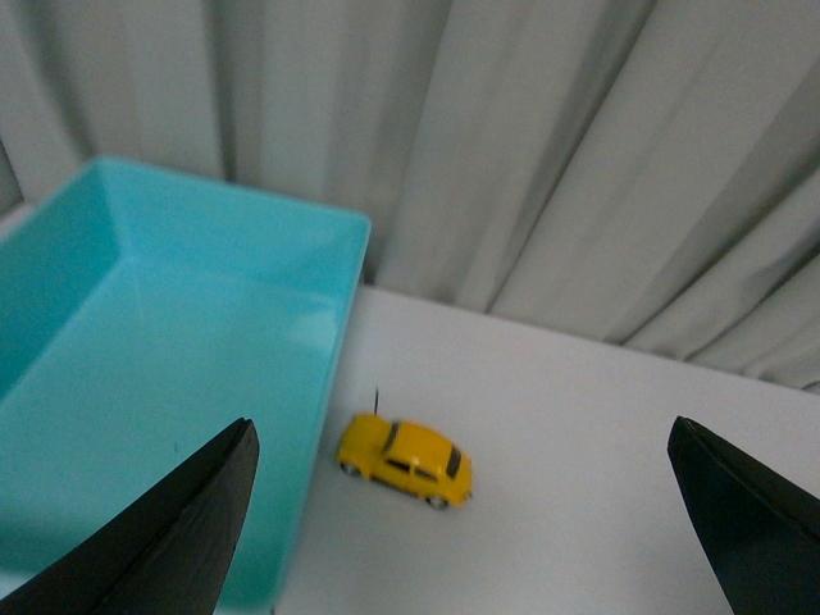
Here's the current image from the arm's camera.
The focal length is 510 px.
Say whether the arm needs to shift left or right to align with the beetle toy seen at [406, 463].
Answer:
left
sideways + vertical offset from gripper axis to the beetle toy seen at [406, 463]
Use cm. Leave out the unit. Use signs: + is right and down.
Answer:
[-1.1, 20.5]
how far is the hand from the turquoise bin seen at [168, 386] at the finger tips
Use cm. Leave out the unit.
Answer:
36.1
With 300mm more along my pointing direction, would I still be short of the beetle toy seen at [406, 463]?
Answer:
no
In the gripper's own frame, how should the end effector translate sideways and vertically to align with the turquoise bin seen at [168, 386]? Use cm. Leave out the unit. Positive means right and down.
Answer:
[-19.8, 18.0]
